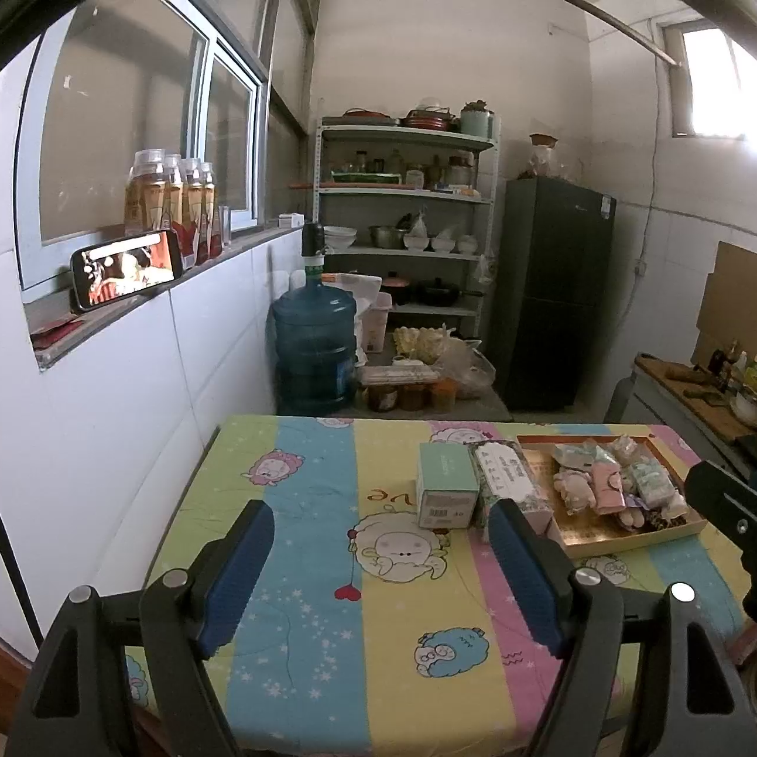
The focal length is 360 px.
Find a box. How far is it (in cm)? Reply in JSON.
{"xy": [446, 485], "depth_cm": 39.6}
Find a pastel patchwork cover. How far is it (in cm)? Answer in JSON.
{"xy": [381, 638], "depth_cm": 29.7}
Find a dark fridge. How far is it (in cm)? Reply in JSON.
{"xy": [557, 223], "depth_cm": 161.2}
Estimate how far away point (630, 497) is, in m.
0.414
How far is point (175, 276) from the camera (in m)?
0.375
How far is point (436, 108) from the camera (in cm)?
147.0
